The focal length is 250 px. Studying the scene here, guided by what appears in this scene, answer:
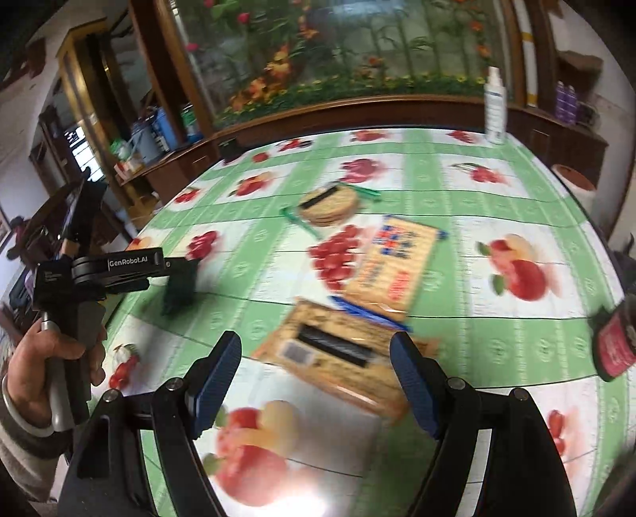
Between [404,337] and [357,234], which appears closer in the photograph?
[404,337]

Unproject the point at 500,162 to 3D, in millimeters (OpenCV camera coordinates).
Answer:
(323, -186, 307)

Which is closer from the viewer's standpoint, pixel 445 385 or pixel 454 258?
pixel 445 385

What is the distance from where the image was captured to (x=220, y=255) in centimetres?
29.8

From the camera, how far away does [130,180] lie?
4.955 feet

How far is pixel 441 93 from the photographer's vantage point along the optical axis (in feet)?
2.697

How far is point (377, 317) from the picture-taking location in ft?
0.567

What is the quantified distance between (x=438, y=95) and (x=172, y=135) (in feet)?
5.208

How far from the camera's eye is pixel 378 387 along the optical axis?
133 mm

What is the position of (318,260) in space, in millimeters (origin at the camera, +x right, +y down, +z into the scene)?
(3, -8, 247)

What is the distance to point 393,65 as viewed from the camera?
821mm

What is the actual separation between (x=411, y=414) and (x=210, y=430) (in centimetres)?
15.0

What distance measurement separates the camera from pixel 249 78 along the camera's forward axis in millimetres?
984

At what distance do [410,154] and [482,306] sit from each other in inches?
12.28

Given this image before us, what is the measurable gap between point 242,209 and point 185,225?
12.6 centimetres

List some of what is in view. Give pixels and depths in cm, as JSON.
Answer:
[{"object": "tan cracker pack", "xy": [338, 354], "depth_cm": 15.6}]

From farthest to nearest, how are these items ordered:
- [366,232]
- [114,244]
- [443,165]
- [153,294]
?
[114,244] > [443,165] > [153,294] > [366,232]

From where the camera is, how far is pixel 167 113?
1.123m
